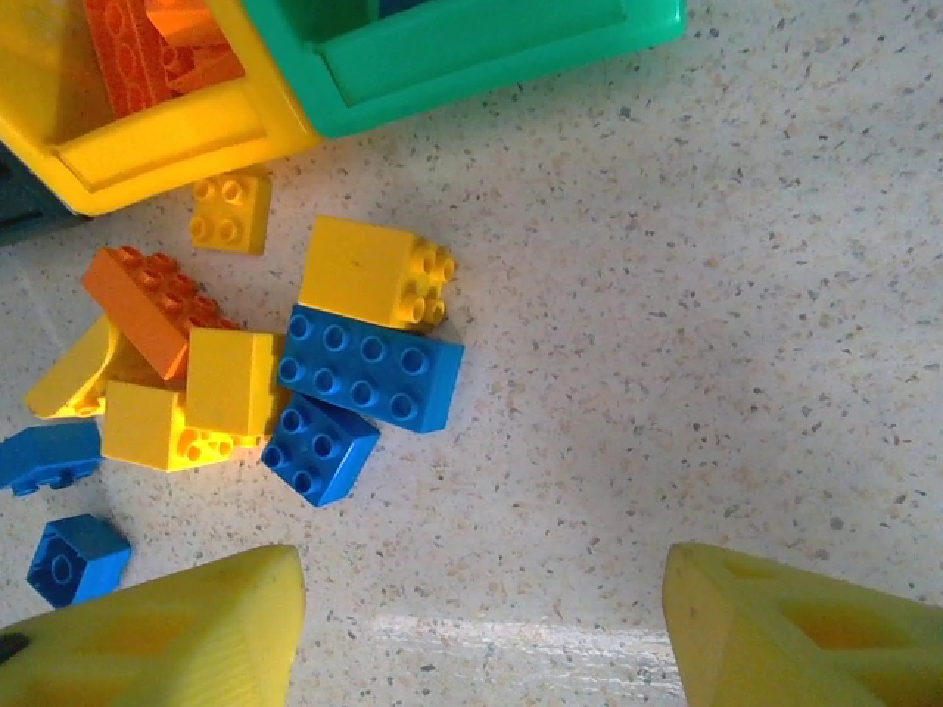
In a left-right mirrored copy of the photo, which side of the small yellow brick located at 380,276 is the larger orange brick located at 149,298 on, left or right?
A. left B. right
B
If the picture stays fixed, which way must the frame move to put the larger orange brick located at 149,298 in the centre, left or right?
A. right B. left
B
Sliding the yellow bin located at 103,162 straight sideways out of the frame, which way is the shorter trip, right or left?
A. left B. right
A
